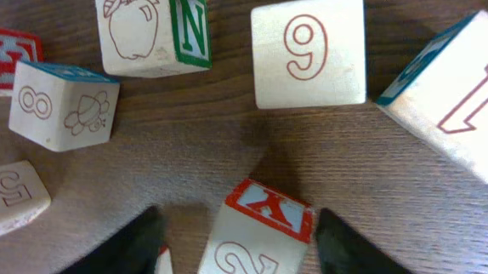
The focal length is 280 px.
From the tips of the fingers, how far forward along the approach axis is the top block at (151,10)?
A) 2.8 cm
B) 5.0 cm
A
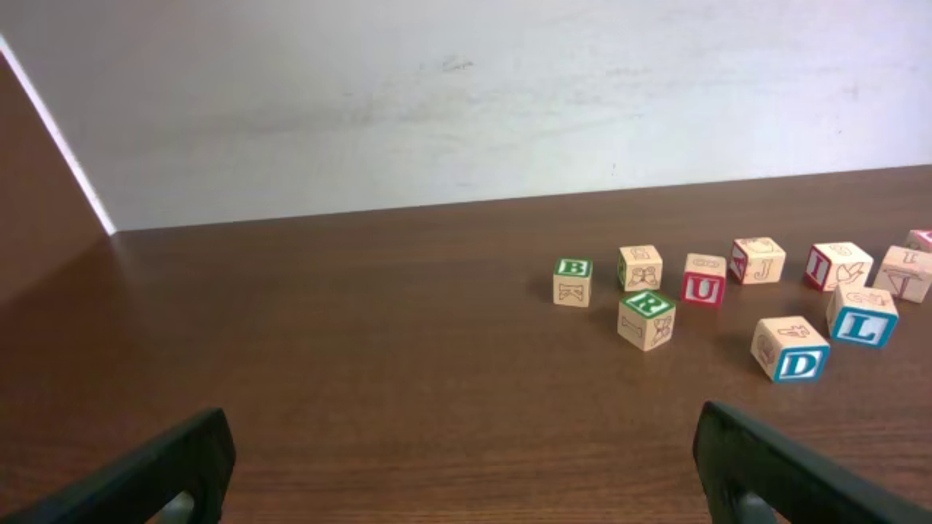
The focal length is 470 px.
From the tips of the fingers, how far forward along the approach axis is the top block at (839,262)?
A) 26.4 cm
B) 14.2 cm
A
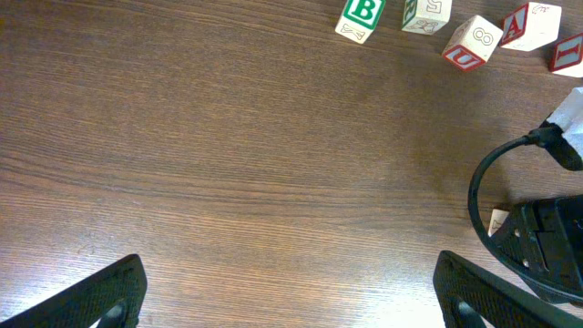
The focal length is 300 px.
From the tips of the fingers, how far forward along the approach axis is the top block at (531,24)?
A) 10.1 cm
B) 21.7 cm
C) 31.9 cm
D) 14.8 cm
B
